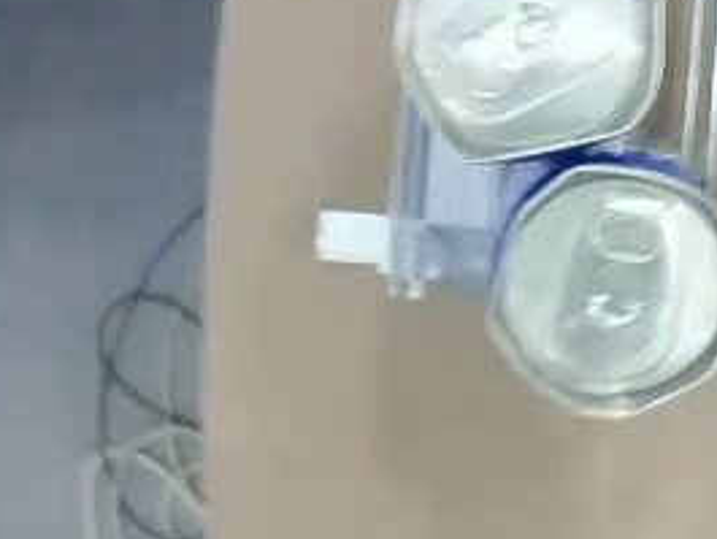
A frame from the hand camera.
camera-to-point at (561, 440) distance: 13.7 in
farther one between the point at (39, 112) and the point at (312, 426): The point at (39, 112)
the point at (312, 426) to the point at (585, 101) dist: 8.3 in
the point at (515, 47) to the point at (33, 17) dist: 50.5 in
the point at (585, 101) vs the point at (33, 17) nearer camera: The point at (585, 101)
the point at (515, 47) vs the point at (60, 177) closest: The point at (515, 47)
